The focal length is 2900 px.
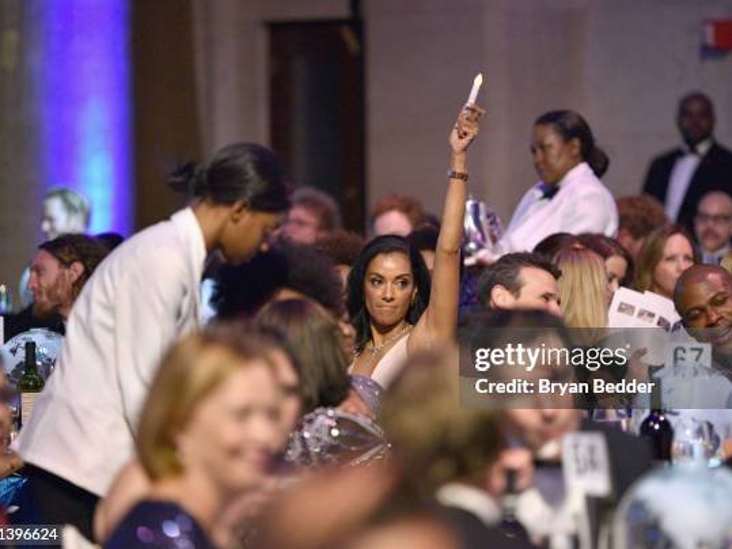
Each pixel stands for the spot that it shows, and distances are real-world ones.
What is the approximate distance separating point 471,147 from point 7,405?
13.1 meters

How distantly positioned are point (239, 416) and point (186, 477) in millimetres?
197

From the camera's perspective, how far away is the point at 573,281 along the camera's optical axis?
11711 millimetres

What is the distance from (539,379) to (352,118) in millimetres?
16363

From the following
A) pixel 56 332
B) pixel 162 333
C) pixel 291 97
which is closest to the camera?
pixel 162 333

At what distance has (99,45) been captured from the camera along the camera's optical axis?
1953 cm

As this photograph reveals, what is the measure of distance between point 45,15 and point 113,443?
1061cm

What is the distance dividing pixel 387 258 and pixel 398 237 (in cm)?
24

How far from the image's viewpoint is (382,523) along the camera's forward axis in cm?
537

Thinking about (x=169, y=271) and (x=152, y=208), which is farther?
(x=152, y=208)

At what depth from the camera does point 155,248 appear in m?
8.67

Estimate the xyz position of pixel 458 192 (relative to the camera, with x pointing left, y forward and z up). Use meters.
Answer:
(-0.34, 10.65, 0.30)

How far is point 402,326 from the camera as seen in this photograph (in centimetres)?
1189

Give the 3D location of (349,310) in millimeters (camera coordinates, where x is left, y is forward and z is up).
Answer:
(67, 11956, -148)

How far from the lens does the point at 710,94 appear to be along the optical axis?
2115 centimetres

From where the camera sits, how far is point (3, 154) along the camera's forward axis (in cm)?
1885

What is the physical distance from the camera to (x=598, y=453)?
6.65 meters

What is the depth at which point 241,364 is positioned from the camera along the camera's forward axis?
6.30 metres

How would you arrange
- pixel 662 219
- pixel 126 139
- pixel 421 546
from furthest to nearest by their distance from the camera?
pixel 126 139 > pixel 662 219 > pixel 421 546

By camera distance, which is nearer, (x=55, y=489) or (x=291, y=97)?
(x=55, y=489)

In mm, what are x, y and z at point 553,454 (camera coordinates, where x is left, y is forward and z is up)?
(-414, 6409, -398)

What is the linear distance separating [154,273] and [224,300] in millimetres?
1398

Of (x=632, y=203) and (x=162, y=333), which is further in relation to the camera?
(x=632, y=203)
